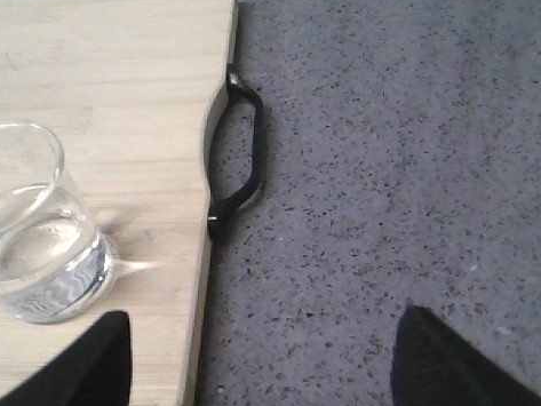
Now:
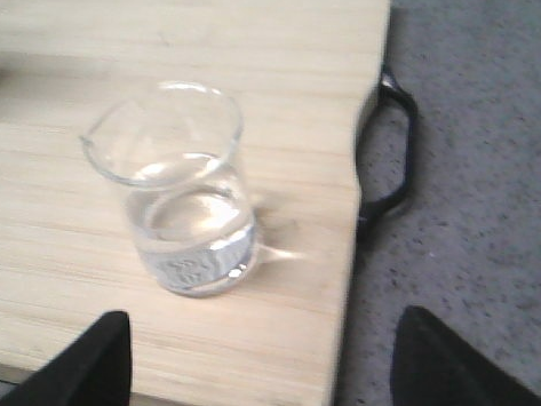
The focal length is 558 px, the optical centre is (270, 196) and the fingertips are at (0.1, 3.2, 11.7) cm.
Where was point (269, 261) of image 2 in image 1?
[124, 274]
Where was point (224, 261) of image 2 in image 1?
[78, 284]
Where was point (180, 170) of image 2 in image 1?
[14, 207]
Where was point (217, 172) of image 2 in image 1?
[52, 199]
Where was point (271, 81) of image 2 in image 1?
[121, 93]
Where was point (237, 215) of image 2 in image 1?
[80, 236]
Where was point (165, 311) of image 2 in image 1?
[26, 342]
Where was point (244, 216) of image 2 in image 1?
[89, 236]
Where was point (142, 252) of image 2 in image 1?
out of view
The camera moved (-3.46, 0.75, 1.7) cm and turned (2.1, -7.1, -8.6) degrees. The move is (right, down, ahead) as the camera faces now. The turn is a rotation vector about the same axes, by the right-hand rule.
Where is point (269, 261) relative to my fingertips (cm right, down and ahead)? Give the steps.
Match in image 1: (124, 274)
Lens distortion: small
Corrected for the turn = (124, 274) rotated by (-2.1, 7.1, 8.6) degrees = (184, 275)
Parallax in x = 184 - 269 = -85 px
Pixels from centre = 184 - 270 = -86 px
Depth = (focal length * move right - pixels from centre * move ahead) / parallax = (558 * (-3.46) - (-86) * 1.7) / (-85) = (-1930.68 - (-146.2)) / (-85) = -1784.48 / (-85) = 21.0 cm
Right of the camera = (x - centre x) * depth / focal length = (269 - 270) * 21.0 / 558 = 0.0 cm
Down from the camera = (y - centre y) * depth / focal length = (261 - 196) * 21.0 / 558 = 2.4 cm
From the fingertips = (right, down, depth) - fingertips = (0.0, 2.4, 21.0) - (0.1, 3.2, 11.7) = (-0.1, -0.8, 9.3) cm
Between the fingers? no
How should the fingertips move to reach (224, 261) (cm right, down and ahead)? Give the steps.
Match in image 1: (78, 284)
Lens distortion: small
Corrected for the turn = (78, 284) rotated by (-2.1, 7.1, 8.6) degrees = (139, 278)
Parallax in x = 139 - 224 = -85 px
Pixels from centre = 139 - 270 = -131 px
Depth = (focal length * move right - pixels from centre * move ahead) / parallax = (558 * (-3.46) - (-131) * 1.7) / (-85) = (-1930.68 - (-222.7)) / (-85) = -1707.98 / (-85) = 20.1 cm
Right of the camera = (x - centre x) * depth / focal length = (224 - 270) * 20.1 / 558 = -1.7 cm
Down from the camera = (y - centre y) * depth / focal length = (261 - 196) * 20.1 / 558 = 2.3 cm
From the fingertips = (right, down, depth) - fingertips = (-1.7, 2.3, 20.1) - (0.1, 3.2, 11.7) = (-1.8, -0.9, 8.4) cm
Between the fingers? no
